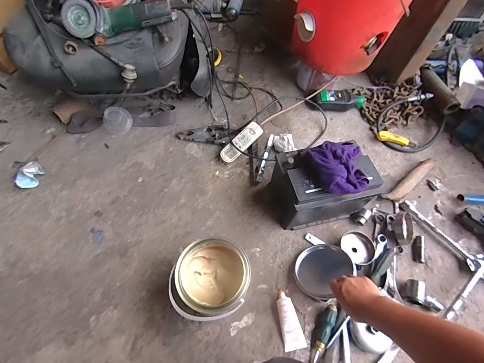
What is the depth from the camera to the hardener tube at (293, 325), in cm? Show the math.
Edge pixels: (280, 290), (296, 350)
Physical span across the view ≈ 15.6 cm
Span in pixels = √((296 - 280)² + (350 - 290)²) = 62 px
Focal length ≈ 260 px
Distance = focal length × physical span / span in pixels = 260 × 15.6 / 62 = 65.4 cm
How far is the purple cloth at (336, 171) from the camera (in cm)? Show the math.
Edge pixels: (305, 155), (362, 155)
Physical span across the view ≈ 13.5 cm
Span in pixels = 362 - 305 = 57 px
Distance = focal length × physical span / span in pixels = 260 × 13.5 / 57 = 61.6 cm
